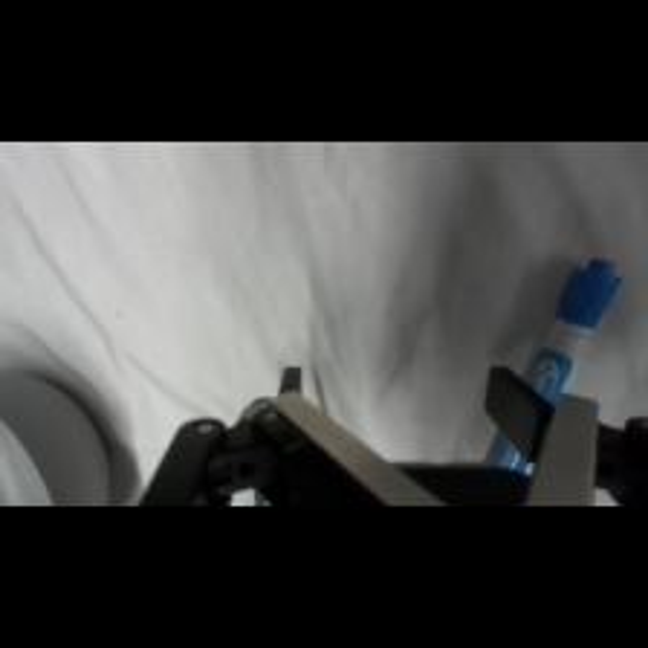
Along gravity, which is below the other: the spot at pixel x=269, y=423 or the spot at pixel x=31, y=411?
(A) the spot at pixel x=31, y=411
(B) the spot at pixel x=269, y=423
A
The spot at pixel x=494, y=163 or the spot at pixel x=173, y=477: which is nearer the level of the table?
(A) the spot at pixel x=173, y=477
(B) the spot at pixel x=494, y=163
B
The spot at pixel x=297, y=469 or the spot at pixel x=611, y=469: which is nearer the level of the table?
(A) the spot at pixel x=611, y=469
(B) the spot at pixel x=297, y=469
A
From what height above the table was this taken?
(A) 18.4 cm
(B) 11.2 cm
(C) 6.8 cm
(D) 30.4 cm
A
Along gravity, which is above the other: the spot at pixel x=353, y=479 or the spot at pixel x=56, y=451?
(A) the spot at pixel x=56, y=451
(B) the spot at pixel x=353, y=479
B
